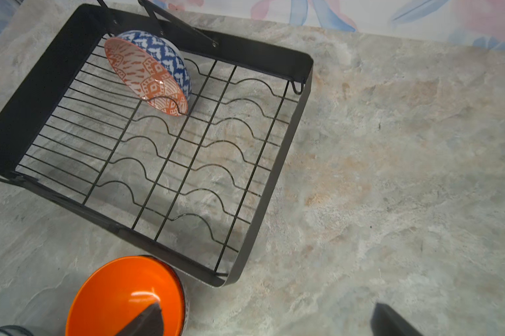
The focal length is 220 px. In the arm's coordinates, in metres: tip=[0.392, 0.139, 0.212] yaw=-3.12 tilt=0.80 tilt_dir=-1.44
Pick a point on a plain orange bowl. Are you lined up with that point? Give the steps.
Plain orange bowl: pixel (119, 310)
Spot straight below the gripper: (283, 285)
Offset right in the picture ≈ -0.185 m
Offset up in the picture ≈ -0.022 m
Picture right, in the arm's axes = (cos(yaw), sin(yaw)) = (cos(-3.12), sin(-3.12)) = (-1.000, -0.022)
Picture up, in the arm's axes = (-sin(yaw), cos(yaw)) = (0.022, -1.000)
Move = offset right × picture right + offset up × picture up = -0.185 × (-1.000, -0.022) + (-0.022) × (0.022, -1.000) = (0.185, 0.026) m
Goal = tip + move = (0.392, 0.139) + (0.185, 0.026) = (0.577, 0.165) m
Length of the move = √(0.185² + 0.026²) = 0.187 m
Lined up (within 0.02 m)? 0.187 ≥ 0.02, so no
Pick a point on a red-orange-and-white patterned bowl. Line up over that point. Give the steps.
Red-orange-and-white patterned bowl: pixel (146, 77)
Spot straight below the gripper: (283, 285)
Offset right in the picture ≈ -0.202 m
Offset up in the picture ≈ 0.285 m
Picture right, in the arm's axes = (cos(yaw), sin(yaw)) = (cos(-3.12), sin(-3.12)) = (-1.000, -0.022)
Picture up, in the arm's axes = (-sin(yaw), cos(yaw)) = (0.022, -1.000)
Move = offset right × picture right + offset up × picture up = -0.202 × (-1.000, -0.022) + 0.285 × (0.022, -1.000) = (0.208, -0.281) m
Goal = tip + move = (0.392, 0.139) + (0.208, -0.281) = (0.600, -0.142) m
Length of the move = √(0.208² + (-0.281)²) = 0.350 m
Lined up already (within 0.02 m)? 0.350 ≥ 0.02, so no
